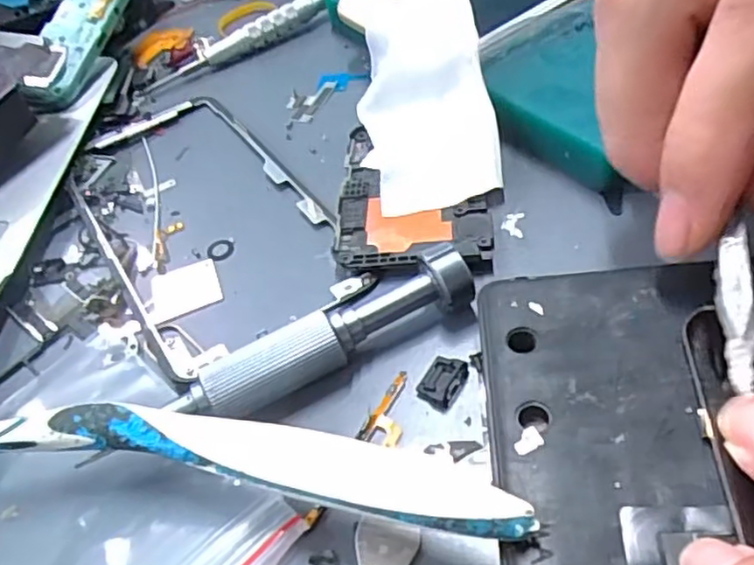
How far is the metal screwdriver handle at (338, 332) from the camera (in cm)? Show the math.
Edges: (177, 411), (468, 265)
Real size ≈ 8.4 cm
Apparent size = √((468 − 177)² + (411 − 265)²) = 326 px
Focal length ≈ 660 px
Distance from the camera = focal length × real size / apparent size = 660 × 8.4 / 326 = 17.0 cm
